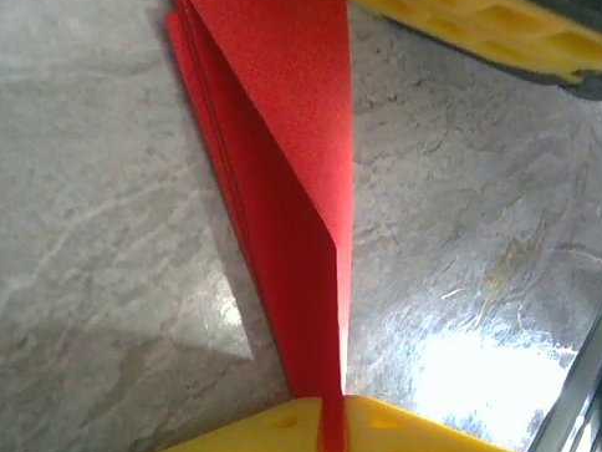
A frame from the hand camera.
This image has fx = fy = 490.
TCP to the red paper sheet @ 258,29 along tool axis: 16 mm
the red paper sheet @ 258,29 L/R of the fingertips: left
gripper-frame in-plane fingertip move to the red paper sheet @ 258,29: left: 12 mm, up: 69 mm
